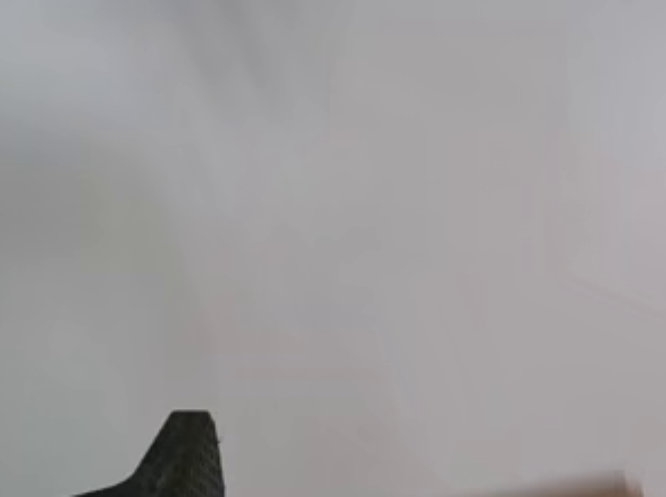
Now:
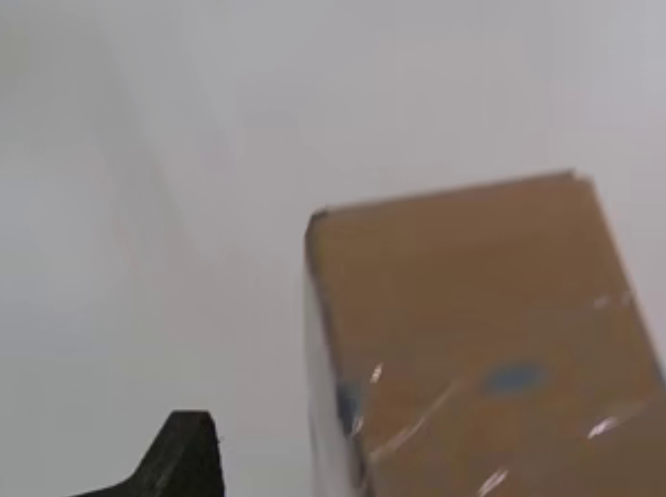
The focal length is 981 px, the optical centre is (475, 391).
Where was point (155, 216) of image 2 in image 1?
[191, 370]
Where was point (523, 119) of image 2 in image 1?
[548, 286]
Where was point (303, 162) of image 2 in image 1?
[336, 321]
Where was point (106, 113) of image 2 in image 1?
[148, 266]
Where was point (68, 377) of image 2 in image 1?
out of view
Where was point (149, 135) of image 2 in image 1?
[188, 290]
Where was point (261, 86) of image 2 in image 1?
[298, 245]
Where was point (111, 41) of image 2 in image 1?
[156, 196]
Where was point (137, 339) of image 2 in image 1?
out of view
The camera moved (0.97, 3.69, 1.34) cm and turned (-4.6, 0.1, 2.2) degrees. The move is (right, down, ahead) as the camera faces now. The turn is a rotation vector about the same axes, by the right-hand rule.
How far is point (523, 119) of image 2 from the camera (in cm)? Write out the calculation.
In image 1: (548, 286)
Lens distortion: small
Corrected for the turn = (548, 286) rotated by (4.6, -0.1, -2.2) degrees = (541, 203)
Disparity in y = 203 - 119 = 84 px
Pixels from centre = 203 - 391 = -188 px
Depth = (focal length · move down - pixels from centre · move ahead) / disparity = (981 · 3.69 - (-188) · 1.34) / 84 = (3619.89 - (-251.92)) / 84 = 3871.81 / 84 = 46.1 cm
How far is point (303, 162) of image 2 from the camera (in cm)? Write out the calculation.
In image 1: (336, 321)
Lens distortion: small
Corrected for the turn = (336, 321) rotated by (4.6, -0.1, -2.2) degrees = (329, 247)
Disparity in y = 247 - 162 = 85 px
Pixels from centre = 247 - 391 = -144 px
Depth = (focal length · move down - pixels from centre · move ahead) / disparity = (981 · 3.69 - (-144) · 1.34) / 85 = (3619.89 - (-192.96)) / 85 = 3812.85 / 85 = 44.9 cm
